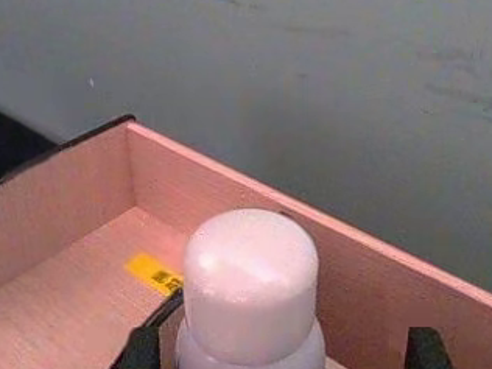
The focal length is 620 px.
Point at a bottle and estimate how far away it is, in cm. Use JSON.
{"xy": [249, 343], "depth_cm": 15.3}
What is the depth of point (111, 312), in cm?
28.1
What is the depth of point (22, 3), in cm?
51.3
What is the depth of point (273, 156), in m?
0.398
